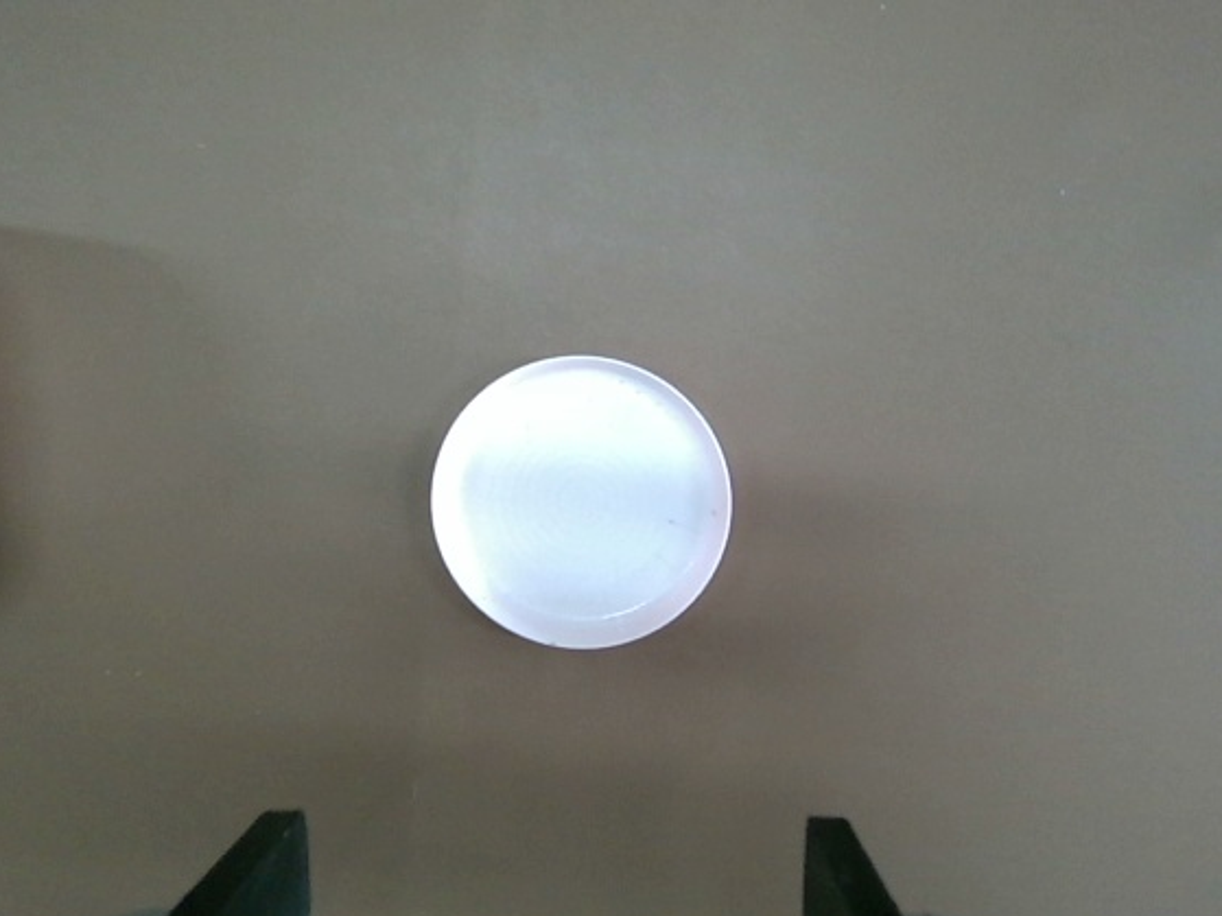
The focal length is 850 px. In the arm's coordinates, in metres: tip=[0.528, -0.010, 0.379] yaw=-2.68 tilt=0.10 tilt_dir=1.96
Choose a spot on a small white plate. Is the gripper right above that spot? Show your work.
Small white plate: pixel (580, 482)
Where the gripper would land: (602, 495)
Offset right in the picture ≈ -0.014 m
Offset up in the picture ≈ 0.009 m
Picture right, in the arm's axes = (cos(yaw), sin(yaw)) = (cos(-2.68), sin(-2.68)) = (-0.895, -0.445)
Picture up, in the arm's axes = (-sin(yaw), cos(yaw)) = (0.445, -0.895)
Move = offset right × picture right + offset up × picture up = -0.014 × (-0.895, -0.445) + 0.009 × (0.445, -0.895) = (0.017, -0.002) m
Goal = tip + move = (0.528, -0.010) + (0.017, -0.002) = (0.545, -0.012) m
Distance to move = √(0.017² + (-0.002)²) = 0.017 m
Lined up (within 0.02 m)? 0.017 < 0.02, so yes
